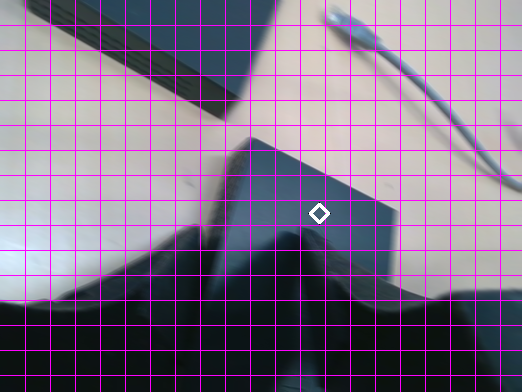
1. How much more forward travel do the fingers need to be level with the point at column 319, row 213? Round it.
About 1 centimetre.
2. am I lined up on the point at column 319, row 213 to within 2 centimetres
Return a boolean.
False
